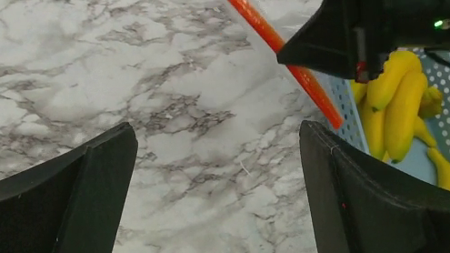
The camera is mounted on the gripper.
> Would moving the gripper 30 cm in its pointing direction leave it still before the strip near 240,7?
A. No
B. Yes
A. No
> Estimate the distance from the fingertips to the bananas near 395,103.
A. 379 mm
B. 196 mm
A. 379 mm
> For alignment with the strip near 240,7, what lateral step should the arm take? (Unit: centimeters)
1.5 cm right
